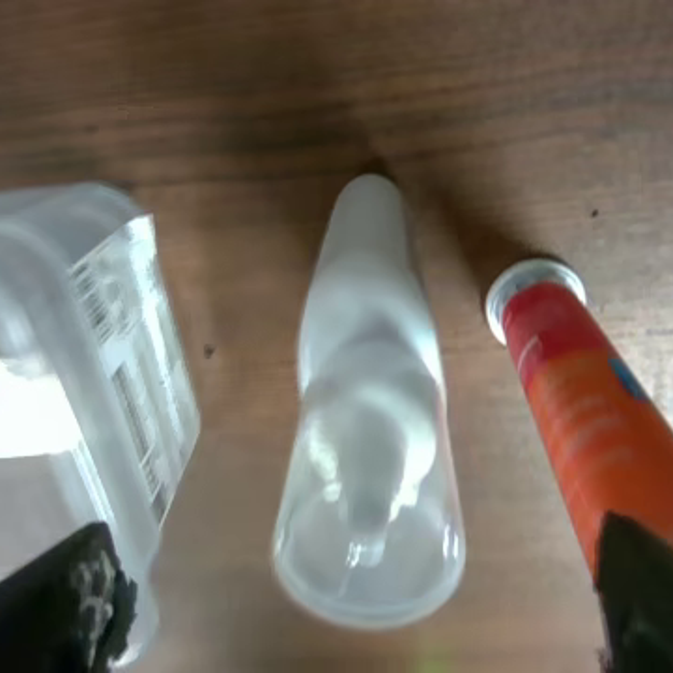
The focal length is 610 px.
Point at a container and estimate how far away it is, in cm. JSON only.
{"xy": [627, 473], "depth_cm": 11.7}
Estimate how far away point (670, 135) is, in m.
0.193
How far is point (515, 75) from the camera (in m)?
0.188
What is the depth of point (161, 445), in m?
0.204
